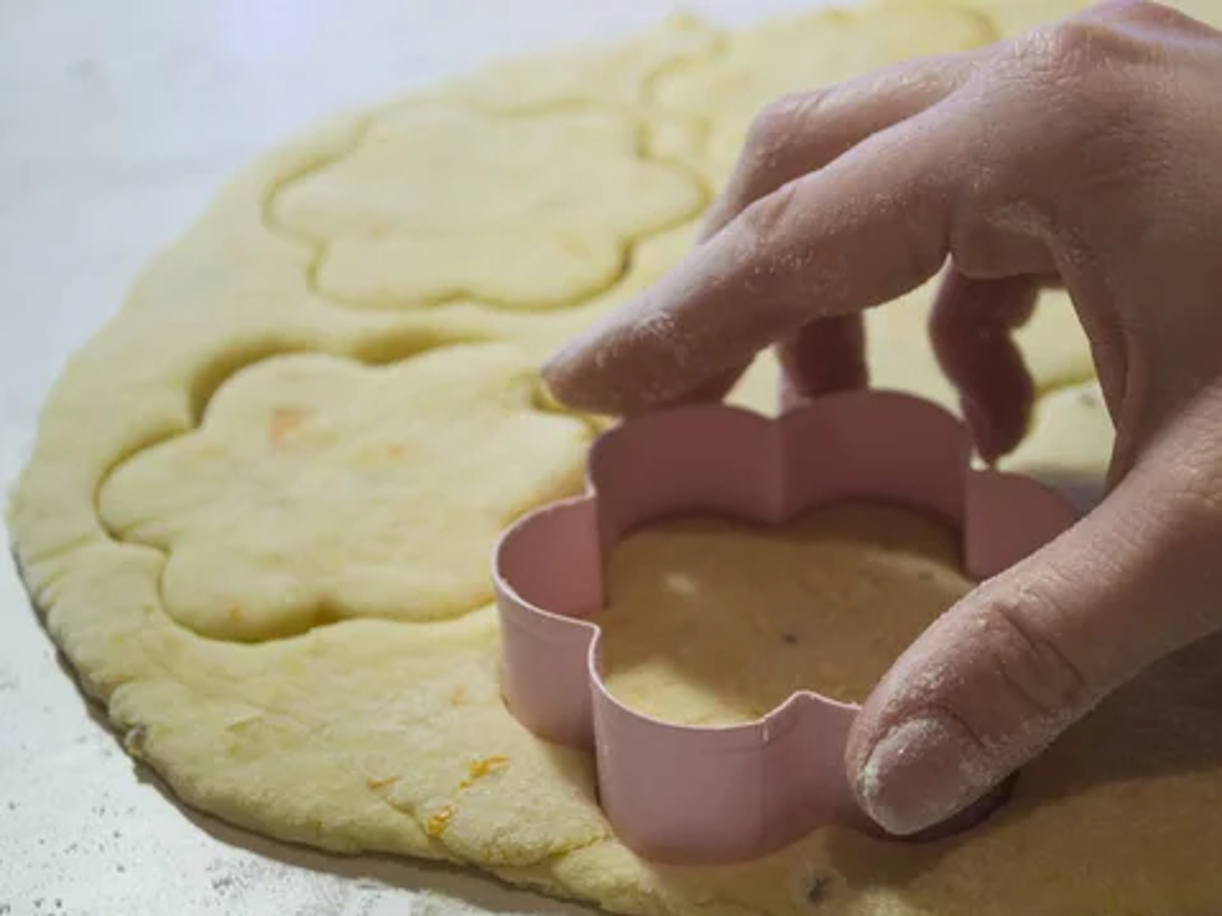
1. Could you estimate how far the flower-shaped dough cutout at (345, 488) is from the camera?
Its depth is about 41.1 cm.
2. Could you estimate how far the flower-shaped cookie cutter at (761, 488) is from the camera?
Its depth is about 40.3 cm.
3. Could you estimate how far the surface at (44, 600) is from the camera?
Its depth is about 39.6 cm.
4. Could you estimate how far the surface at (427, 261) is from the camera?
Its depth is about 47.2 cm.
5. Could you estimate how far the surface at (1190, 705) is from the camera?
Its depth is about 36.4 cm.
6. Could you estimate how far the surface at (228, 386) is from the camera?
Its depth is about 43.9 cm.
